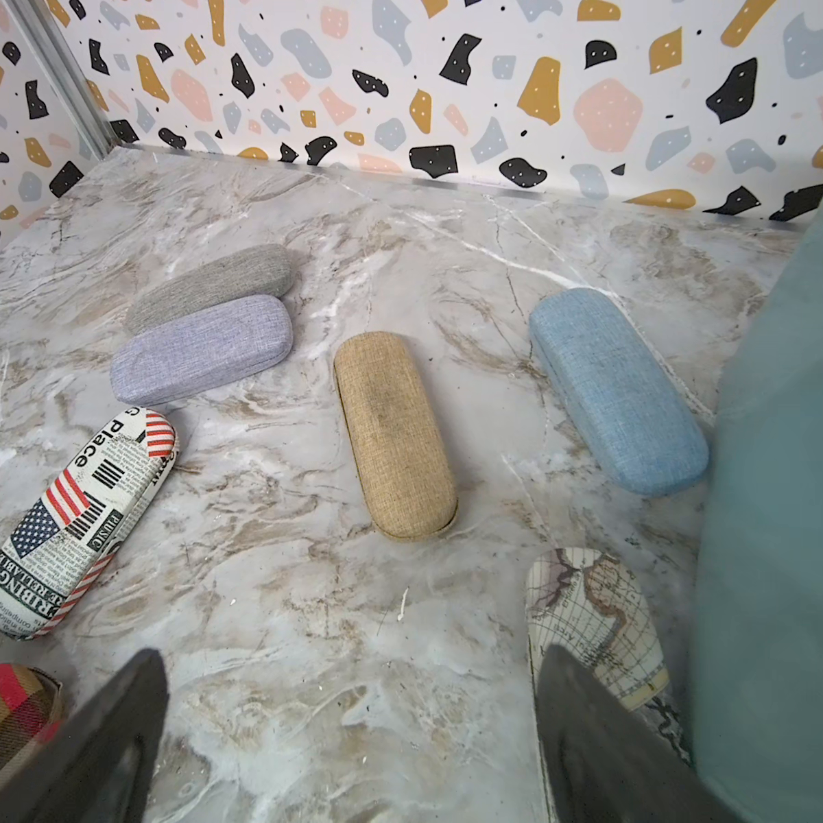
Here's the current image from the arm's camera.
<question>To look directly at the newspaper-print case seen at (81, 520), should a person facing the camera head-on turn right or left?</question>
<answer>Right</answer>
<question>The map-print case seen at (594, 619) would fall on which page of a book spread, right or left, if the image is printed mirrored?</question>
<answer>Left</answer>
